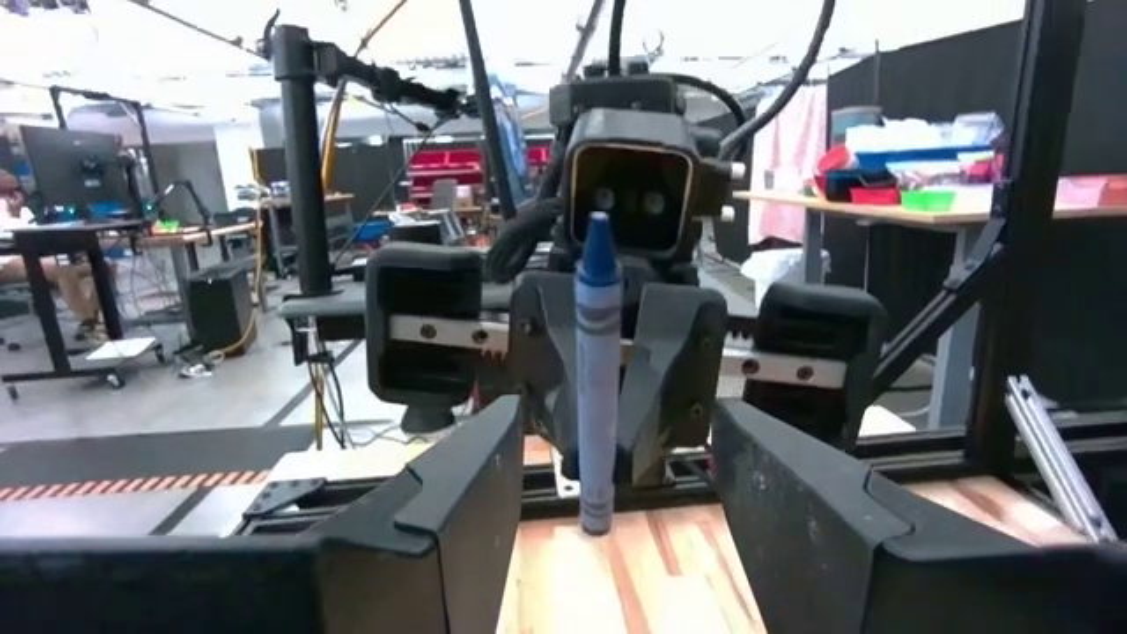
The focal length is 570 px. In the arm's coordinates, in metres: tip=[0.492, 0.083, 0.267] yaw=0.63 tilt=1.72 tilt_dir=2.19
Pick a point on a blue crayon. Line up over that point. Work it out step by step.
Blue crayon: pixel (596, 353)
Going straight down, the gripper lands at: (621, 421)
Offset right in the picture ≈ -0.003 m
Offset up in the picture ≈ 0.004 m
Picture right, in the arm's axes = (cos(yaw), sin(yaw)) = (cos(0.63), sin(0.63)) = (0.808, 0.589)
Picture up, in the arm's axes = (-sin(yaw), cos(yaw)) = (-0.589, 0.808)
Move = offset right × picture right + offset up × picture up = -0.003 × (0.808, 0.589) + 0.004 × (-0.589, 0.808) = (-0.005, 0.001) m
Goal = tip + move = (0.492, 0.083) + (-0.005, 0.001) = (0.487, 0.084) m
Distance to move = √((-0.005)² + 0.001²) = 0.005 m
Lined up before the move (within 0.02 m)? 0.005 < 0.02, so yes
